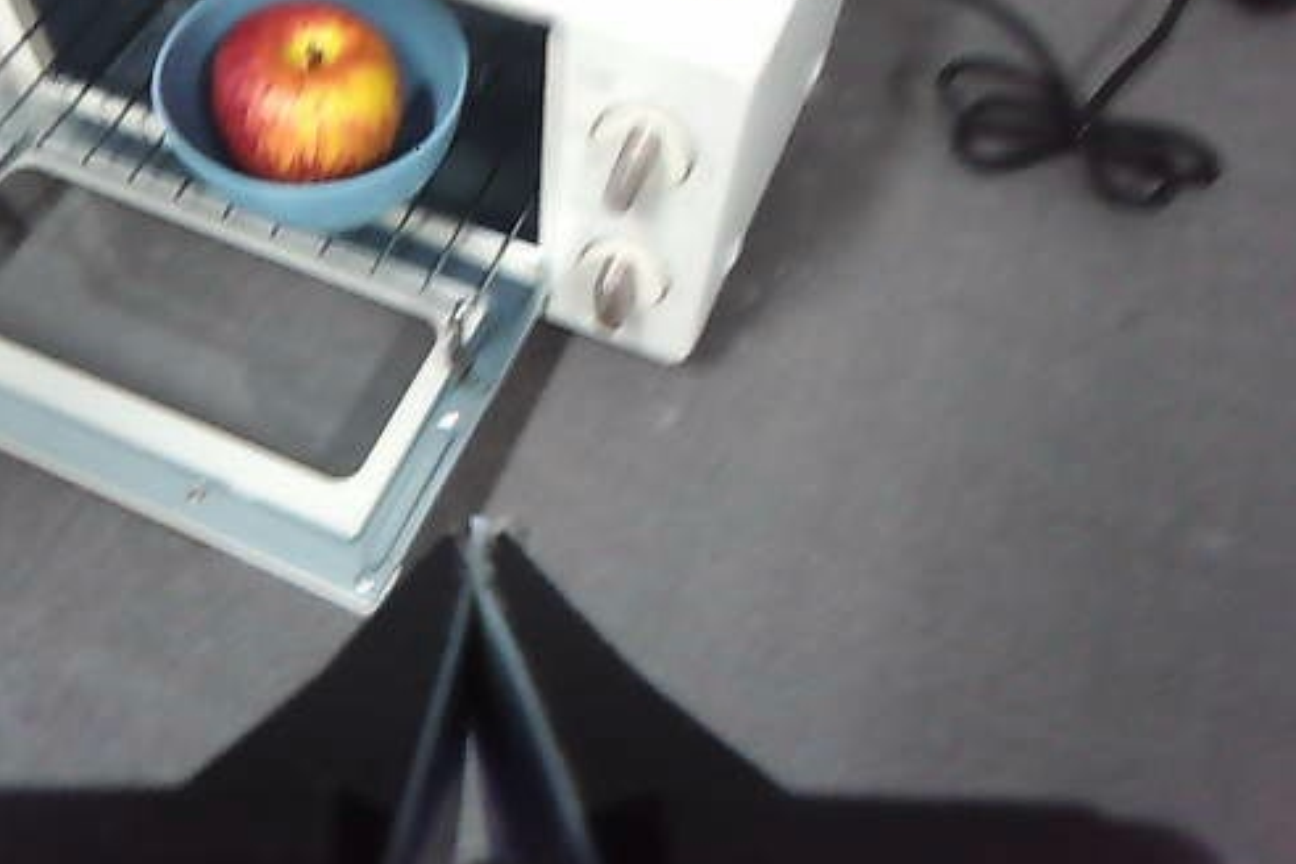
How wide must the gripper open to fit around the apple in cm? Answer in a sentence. The estimated width of the apple is 7.3 centimetres.
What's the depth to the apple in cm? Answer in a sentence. The apple appears at a camera distance of 43.5 centimetres.
